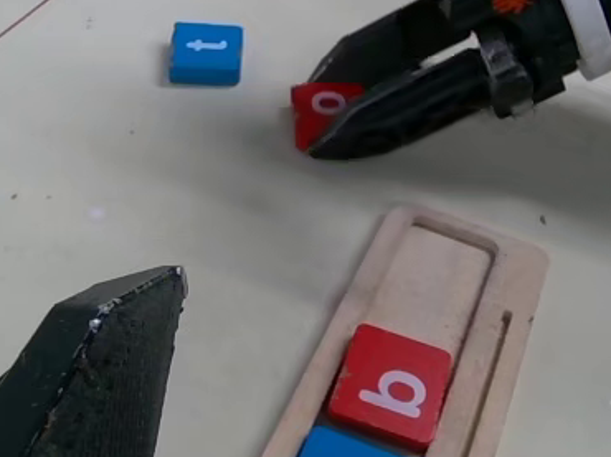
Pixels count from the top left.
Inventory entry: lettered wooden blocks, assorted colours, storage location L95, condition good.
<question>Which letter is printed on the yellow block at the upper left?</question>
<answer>The block is blue; it shows a "t".</answer>
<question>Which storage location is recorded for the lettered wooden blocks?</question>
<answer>The recorded storage location is L95.</answer>
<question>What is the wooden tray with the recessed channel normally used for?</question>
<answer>Holding small blocks or tiles.</answer>
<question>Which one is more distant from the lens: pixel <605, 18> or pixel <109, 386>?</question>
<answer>pixel <605, 18></answer>
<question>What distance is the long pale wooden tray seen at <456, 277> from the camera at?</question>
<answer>roughly 22.4 cm</answer>
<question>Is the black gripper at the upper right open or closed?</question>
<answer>Closed around a block.</answer>
